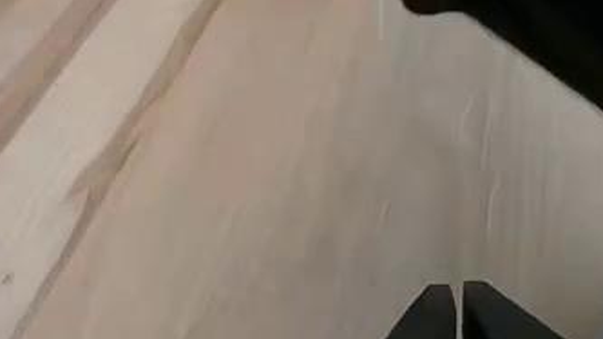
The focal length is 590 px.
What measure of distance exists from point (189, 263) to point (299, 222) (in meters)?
0.035

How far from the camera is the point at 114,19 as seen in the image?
0.269 meters

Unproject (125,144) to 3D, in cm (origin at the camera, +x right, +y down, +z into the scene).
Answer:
(-6.1, -0.8, 22.0)

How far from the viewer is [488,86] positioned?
21.0 centimetres

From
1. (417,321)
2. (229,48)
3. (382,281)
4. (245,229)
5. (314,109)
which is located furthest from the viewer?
(229,48)

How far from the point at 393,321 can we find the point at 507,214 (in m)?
0.050

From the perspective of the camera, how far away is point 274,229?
0.185 m

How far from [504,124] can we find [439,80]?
3.2 cm

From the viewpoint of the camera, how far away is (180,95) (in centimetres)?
23.2

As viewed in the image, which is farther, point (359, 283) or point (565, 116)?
point (565, 116)

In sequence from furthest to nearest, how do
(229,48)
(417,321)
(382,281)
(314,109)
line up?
(229,48)
(314,109)
(382,281)
(417,321)

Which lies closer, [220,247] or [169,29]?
[220,247]

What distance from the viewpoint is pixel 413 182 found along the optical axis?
0.615ft

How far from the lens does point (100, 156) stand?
218 mm

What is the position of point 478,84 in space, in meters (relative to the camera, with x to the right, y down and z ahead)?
(0.065, -0.031, 0.211)

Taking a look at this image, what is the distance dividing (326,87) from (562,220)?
0.324ft

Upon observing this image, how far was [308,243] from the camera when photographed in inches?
7.07

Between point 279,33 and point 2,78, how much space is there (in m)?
0.111

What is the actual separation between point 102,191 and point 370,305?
101mm

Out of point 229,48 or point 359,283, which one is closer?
point 359,283

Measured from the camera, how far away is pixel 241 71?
23.5 centimetres

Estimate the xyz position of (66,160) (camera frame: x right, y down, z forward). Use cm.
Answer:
(-8.1, -0.3, 21.9)

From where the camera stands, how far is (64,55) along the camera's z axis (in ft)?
0.847
